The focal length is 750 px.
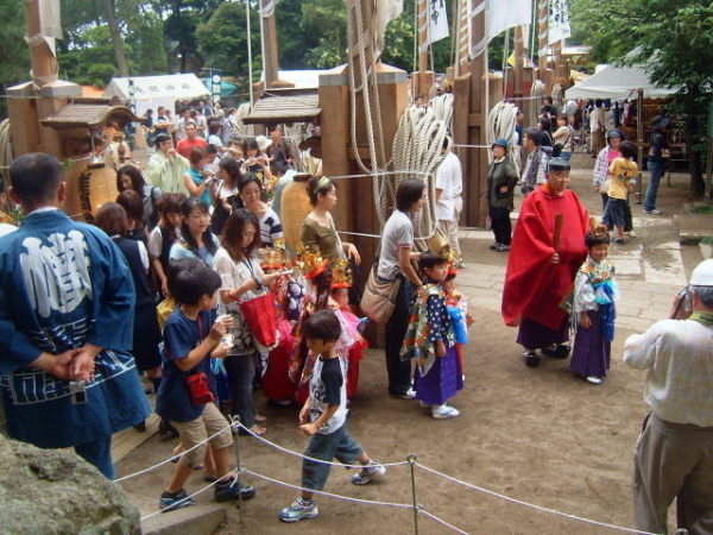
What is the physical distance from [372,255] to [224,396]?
1.96 m

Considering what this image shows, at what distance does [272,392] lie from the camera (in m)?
5.23

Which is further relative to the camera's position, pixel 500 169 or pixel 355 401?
pixel 500 169

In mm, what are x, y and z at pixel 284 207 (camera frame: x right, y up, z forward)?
(-594, 495, 6188)

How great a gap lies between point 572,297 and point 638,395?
90 centimetres

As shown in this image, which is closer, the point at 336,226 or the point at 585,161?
the point at 336,226

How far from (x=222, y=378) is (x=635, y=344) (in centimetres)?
267

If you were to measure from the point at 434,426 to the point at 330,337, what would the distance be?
5.07 ft

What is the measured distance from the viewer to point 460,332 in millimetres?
4973

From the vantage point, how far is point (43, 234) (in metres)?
2.86

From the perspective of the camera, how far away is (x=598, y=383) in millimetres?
5613

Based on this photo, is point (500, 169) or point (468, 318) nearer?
point (468, 318)

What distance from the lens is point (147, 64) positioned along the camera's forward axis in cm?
3725

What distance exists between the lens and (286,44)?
39312 millimetres

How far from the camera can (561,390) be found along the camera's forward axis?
5559 mm

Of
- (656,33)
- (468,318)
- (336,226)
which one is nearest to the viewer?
(468,318)

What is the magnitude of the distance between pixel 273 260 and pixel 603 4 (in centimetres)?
1214

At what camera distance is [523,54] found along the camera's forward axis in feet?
56.9

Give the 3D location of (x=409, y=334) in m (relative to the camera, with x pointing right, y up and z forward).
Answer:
(0.36, -0.45, 5.05)

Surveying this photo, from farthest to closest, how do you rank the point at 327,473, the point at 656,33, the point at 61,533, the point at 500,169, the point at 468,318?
the point at 656,33
the point at 500,169
the point at 468,318
the point at 327,473
the point at 61,533

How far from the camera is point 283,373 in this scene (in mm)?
5164

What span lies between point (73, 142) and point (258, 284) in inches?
123

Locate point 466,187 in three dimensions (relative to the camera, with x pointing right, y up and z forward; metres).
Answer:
(1.60, 1.17, 10.91)
